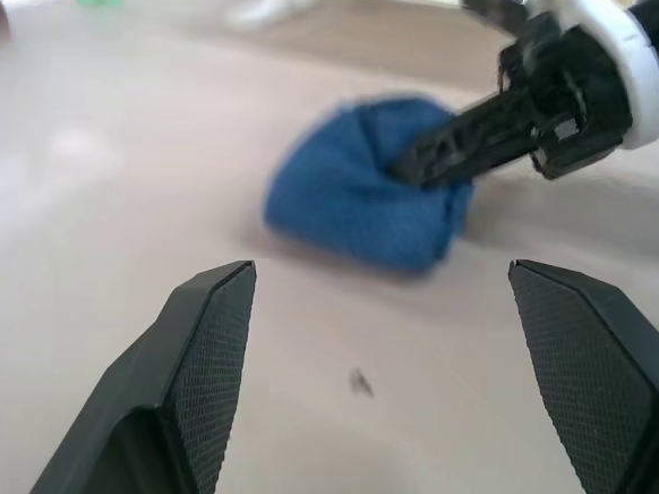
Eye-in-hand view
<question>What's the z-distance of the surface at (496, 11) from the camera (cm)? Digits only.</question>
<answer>20.4</answer>
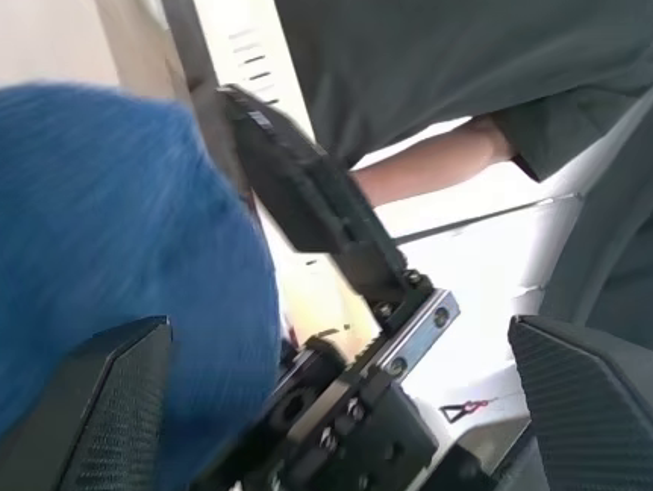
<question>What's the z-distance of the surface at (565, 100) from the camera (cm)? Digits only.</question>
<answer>79.8</answer>
